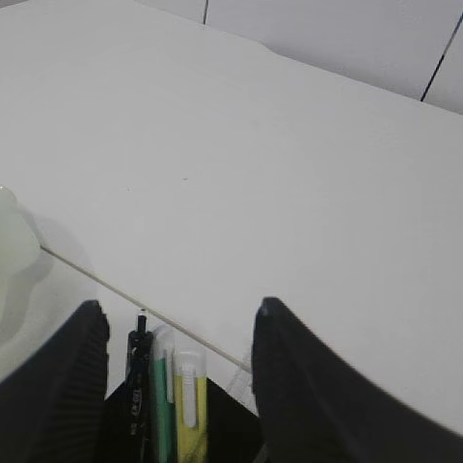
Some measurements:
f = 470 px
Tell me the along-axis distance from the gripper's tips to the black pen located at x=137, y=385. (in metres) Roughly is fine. approx. 0.06 m
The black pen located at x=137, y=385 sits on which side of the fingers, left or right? left
